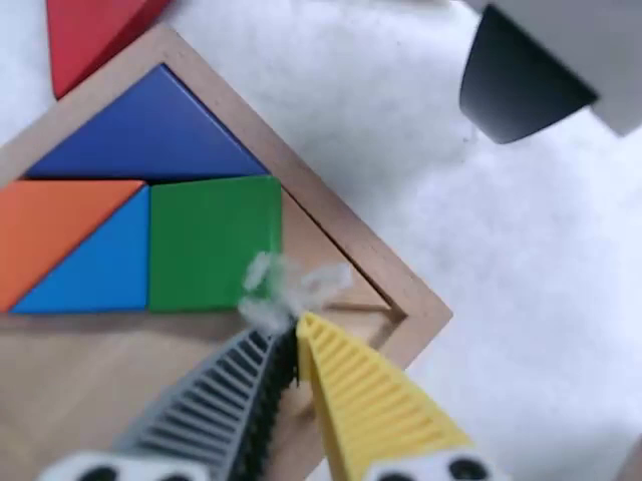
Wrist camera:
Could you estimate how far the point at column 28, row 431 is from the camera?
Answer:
Maybe 121 millimetres.
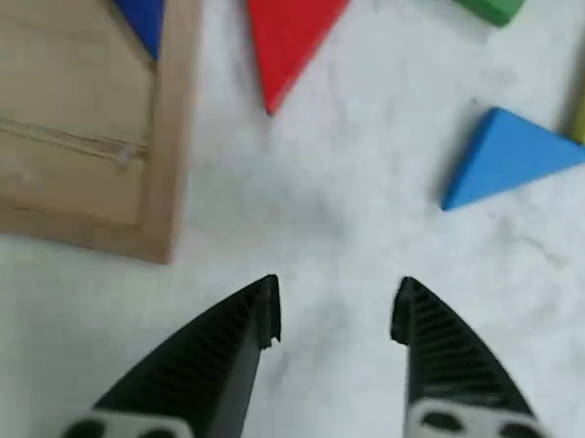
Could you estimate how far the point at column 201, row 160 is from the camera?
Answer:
Maybe 150 millimetres.
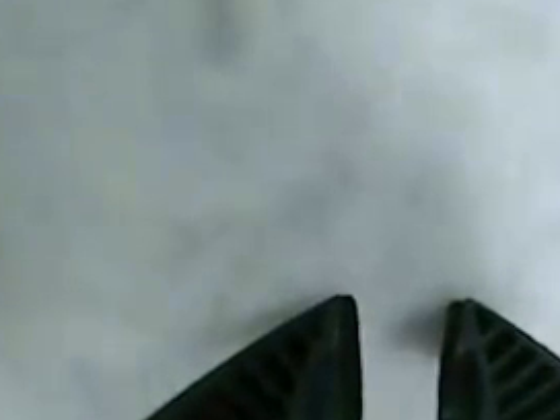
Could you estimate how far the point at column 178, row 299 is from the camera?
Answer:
Maybe 124 millimetres.
